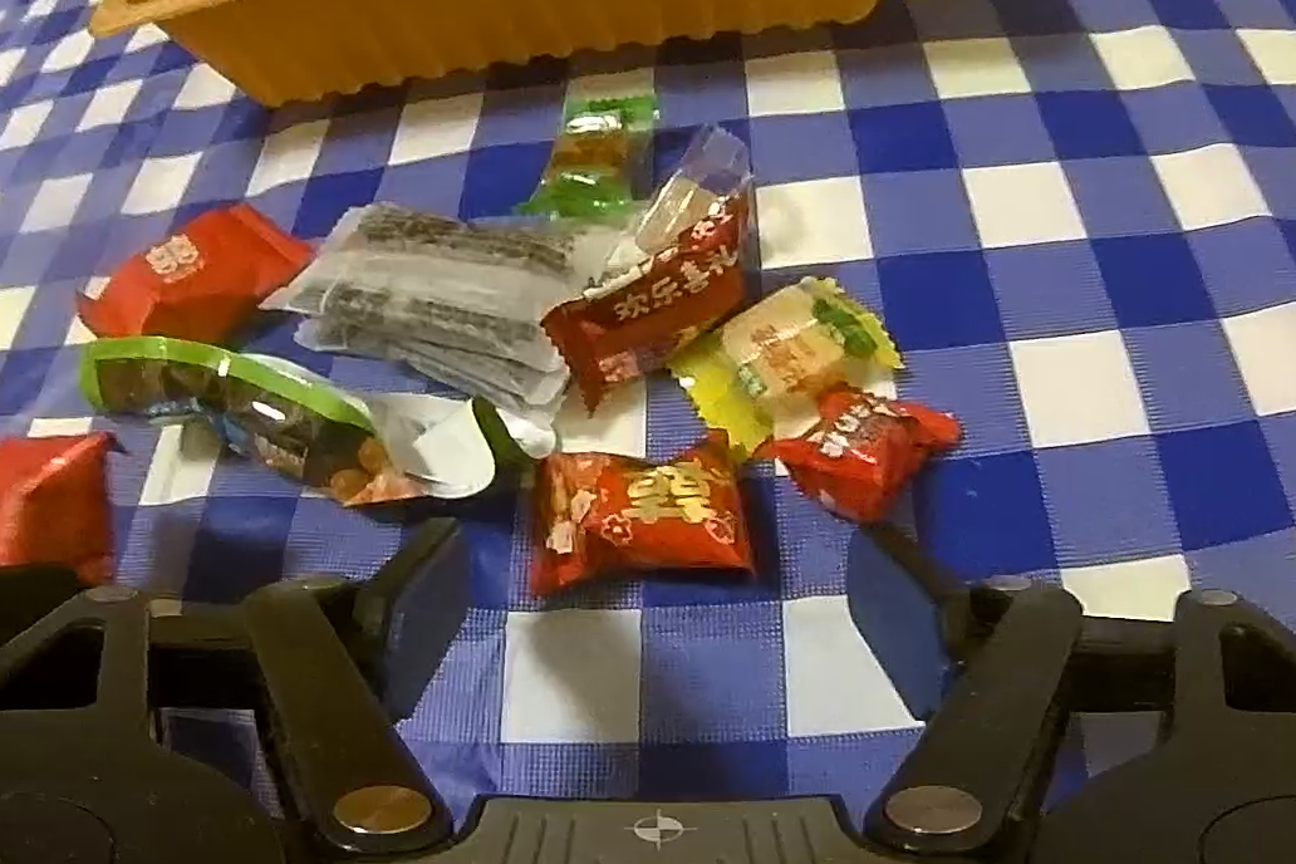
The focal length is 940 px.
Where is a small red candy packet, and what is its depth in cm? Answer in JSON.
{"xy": [642, 507], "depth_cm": 17.3}
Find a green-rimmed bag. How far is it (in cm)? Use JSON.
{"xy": [246, 407], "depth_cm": 19.3}
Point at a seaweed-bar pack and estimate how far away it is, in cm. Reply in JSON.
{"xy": [447, 288], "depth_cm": 21.1}
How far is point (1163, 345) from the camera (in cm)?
19.4
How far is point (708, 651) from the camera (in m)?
0.172
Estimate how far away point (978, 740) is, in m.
0.064
